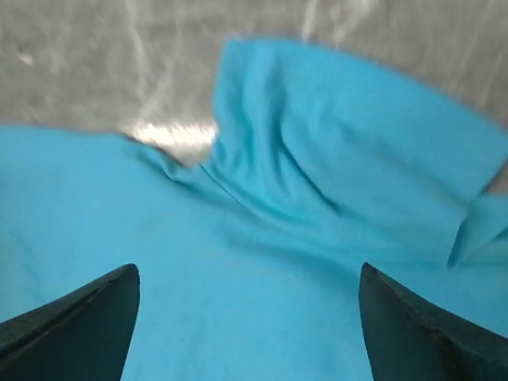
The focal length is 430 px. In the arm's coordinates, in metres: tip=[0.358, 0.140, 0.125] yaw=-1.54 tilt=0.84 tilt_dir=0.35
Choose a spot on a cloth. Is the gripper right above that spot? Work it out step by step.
Cloth: pixel (342, 165)
Spot straight below the gripper: (316, 238)
Gap right in the picture ≈ 0.014 m
Gap up in the picture ≈ 0.042 m
Picture right, in the arm's axes = (cos(yaw), sin(yaw)) = (cos(-1.54), sin(-1.54)) = (0.031, -1.000)
Picture up, in the arm's axes = (-sin(yaw), cos(yaw)) = (1.000, 0.031)
Move = gap right × picture right + gap up × picture up = 0.014 × (0.031, -1.000) + 0.042 × (1.000, 0.031) = (0.042, -0.013) m
New position = tip + move = (0.358, 0.140) + (0.042, -0.013) = (0.400, 0.127) m
Distance to move = √(0.042² + (-0.013)²) = 0.044 m
Lined up (within 0.02 m)? 0.044 ≥ 0.02, so no
